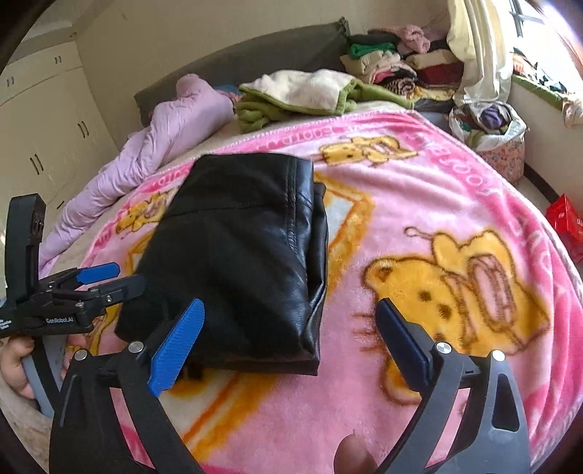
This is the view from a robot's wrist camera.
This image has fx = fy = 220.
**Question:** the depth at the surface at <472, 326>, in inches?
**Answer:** Somewhere near 5.8 in.

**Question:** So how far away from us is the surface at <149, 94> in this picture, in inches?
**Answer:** It's roughly 61.8 in from the lens.

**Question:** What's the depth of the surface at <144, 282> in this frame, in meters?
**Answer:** It's roughly 0.161 m from the lens.

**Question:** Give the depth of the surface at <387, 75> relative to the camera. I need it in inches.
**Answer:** The surface at <387, 75> sits about 42.4 in away.

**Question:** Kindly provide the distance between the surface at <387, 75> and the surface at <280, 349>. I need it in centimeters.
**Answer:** Estimated: 162.7 cm.

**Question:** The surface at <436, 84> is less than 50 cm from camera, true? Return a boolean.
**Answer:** False

